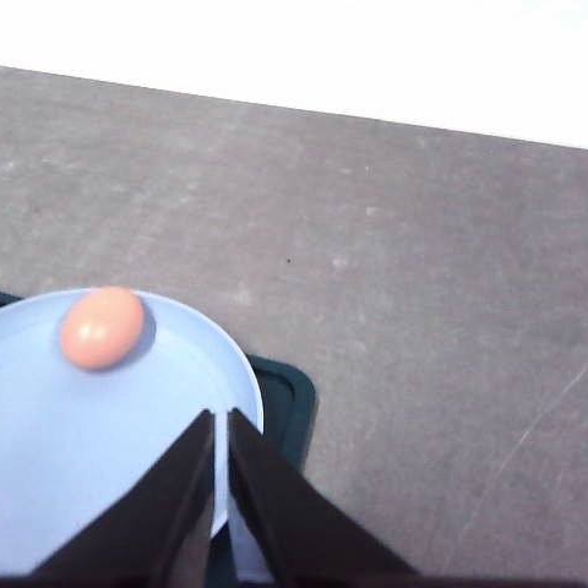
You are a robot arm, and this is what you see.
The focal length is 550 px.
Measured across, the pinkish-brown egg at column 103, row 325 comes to 5.6 cm.
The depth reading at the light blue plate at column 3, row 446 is 30.3 cm.
